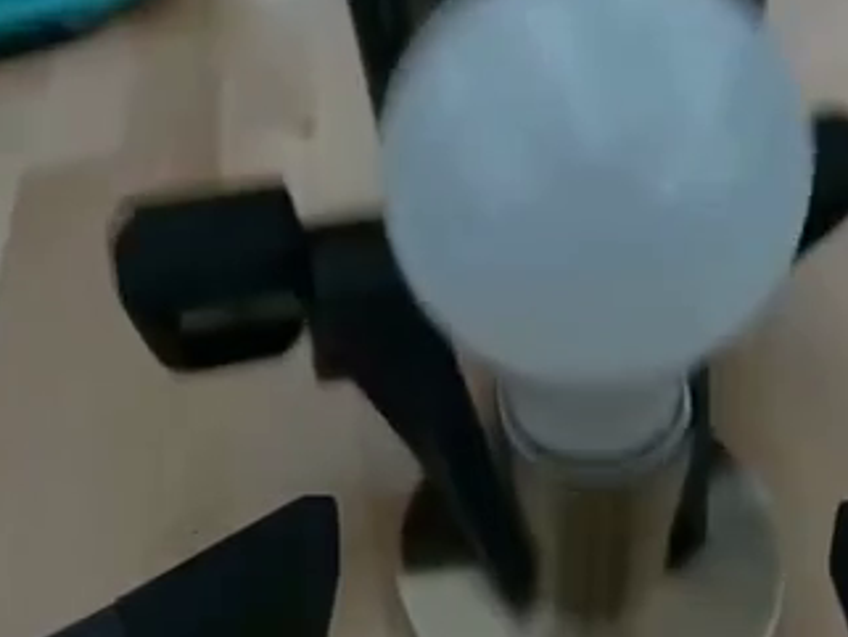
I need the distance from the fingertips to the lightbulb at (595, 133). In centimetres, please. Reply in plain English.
Looks like 4.9 cm.
